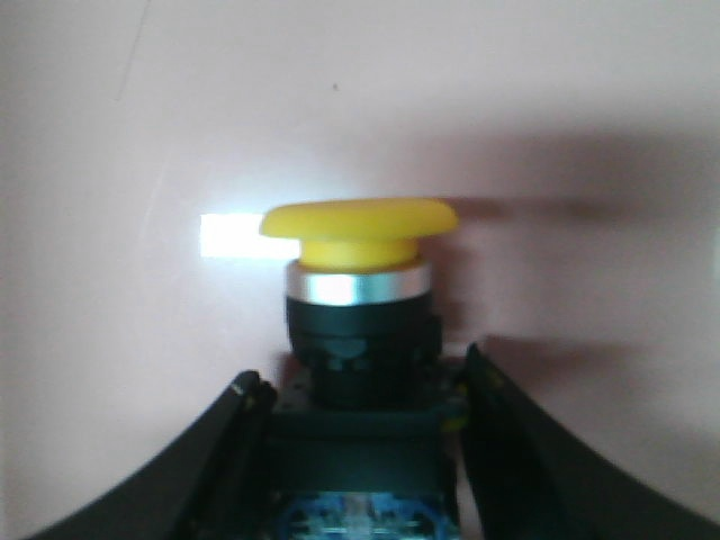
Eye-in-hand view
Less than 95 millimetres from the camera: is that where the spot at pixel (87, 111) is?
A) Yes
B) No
B
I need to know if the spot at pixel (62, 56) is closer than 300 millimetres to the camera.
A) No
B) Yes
B
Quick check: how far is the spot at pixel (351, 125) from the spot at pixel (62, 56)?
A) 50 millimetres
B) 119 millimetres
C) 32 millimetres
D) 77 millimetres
D
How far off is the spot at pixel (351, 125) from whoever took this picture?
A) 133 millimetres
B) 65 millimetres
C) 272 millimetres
A
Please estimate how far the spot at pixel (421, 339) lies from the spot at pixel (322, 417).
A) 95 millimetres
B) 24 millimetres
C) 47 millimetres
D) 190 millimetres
B
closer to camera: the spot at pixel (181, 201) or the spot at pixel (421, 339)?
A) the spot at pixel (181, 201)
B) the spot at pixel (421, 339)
B
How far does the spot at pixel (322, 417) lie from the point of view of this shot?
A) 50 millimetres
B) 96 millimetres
B
